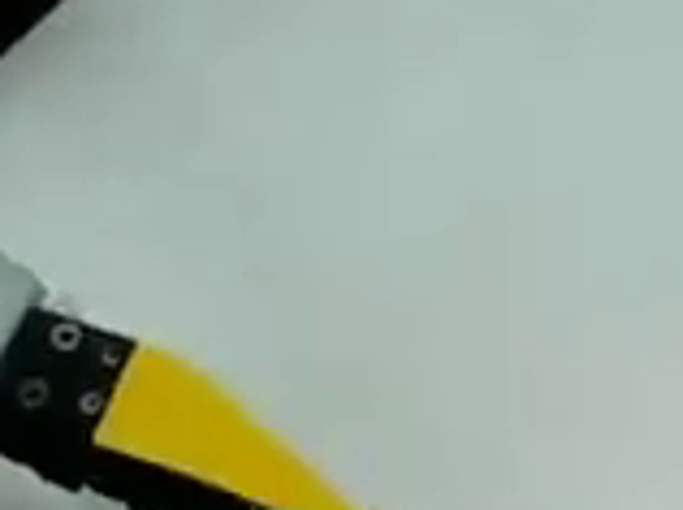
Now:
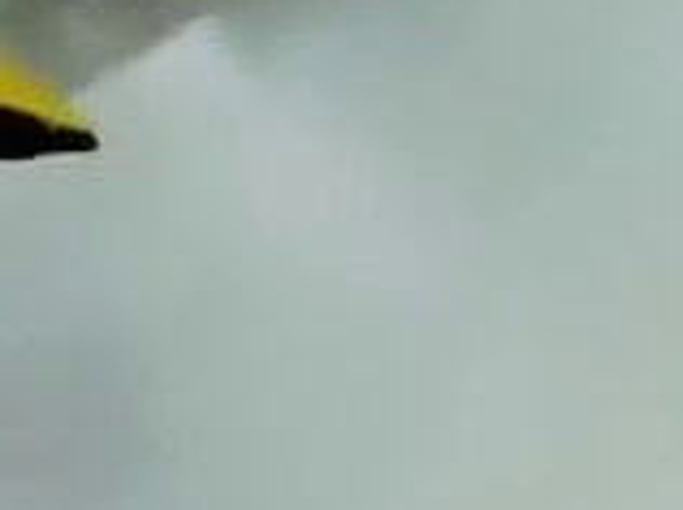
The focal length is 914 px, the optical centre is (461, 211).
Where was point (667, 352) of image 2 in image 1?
[236, 310]
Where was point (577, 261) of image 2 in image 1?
[169, 256]
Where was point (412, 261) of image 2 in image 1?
hidden
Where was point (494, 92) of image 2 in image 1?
[118, 133]
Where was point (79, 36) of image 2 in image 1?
out of view
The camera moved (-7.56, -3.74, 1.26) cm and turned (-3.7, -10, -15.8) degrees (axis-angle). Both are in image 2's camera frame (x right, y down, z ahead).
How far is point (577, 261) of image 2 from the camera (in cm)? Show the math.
Same point in image 1: (169, 256)
Lens distortion: too large to triangulate
Depth ≈ 27.5 cm
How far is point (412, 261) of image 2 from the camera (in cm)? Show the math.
Same point in image 1: hidden, so can't triangulate
Depth ≈ 30.0 cm
